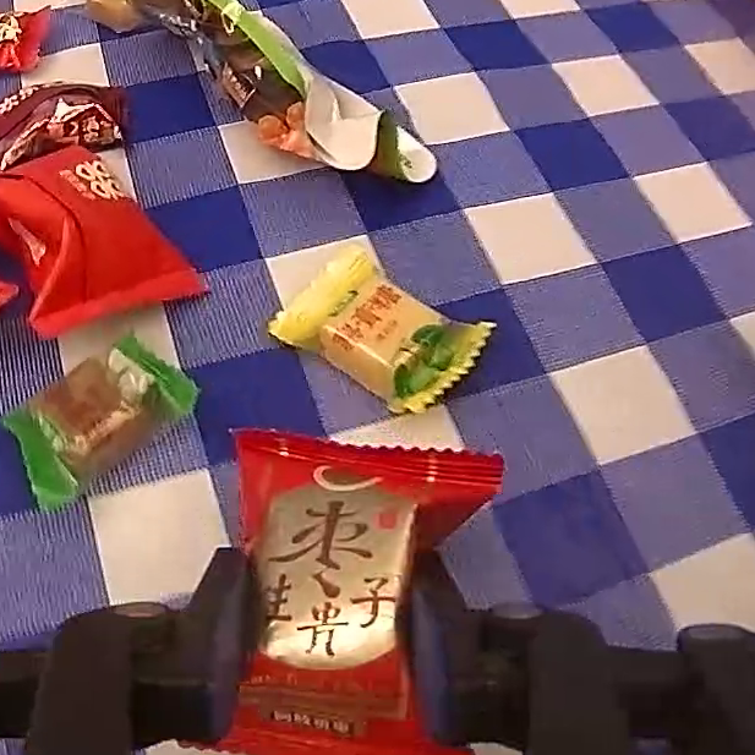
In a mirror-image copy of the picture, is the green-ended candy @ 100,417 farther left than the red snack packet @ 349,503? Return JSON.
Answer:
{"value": "no"}
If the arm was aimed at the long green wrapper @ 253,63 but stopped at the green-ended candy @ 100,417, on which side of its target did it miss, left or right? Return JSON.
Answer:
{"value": "left"}
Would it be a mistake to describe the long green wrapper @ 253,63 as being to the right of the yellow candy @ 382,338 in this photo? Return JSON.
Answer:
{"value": "yes"}
